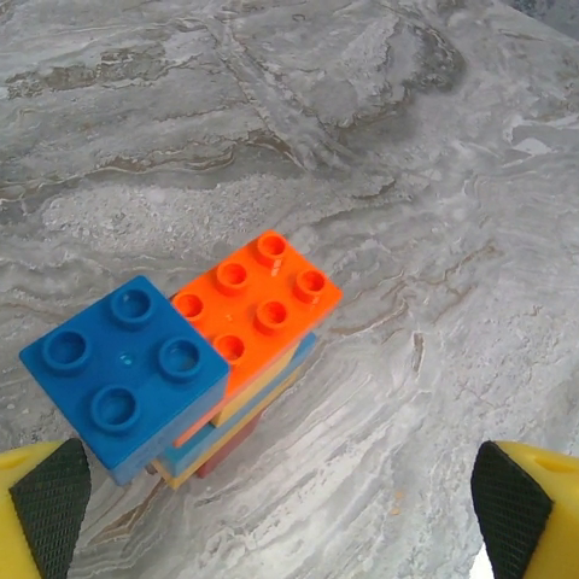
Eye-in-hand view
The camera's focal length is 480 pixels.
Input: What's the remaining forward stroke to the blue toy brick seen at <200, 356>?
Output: approximately 1.5 centimetres
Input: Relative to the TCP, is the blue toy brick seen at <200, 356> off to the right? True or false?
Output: false
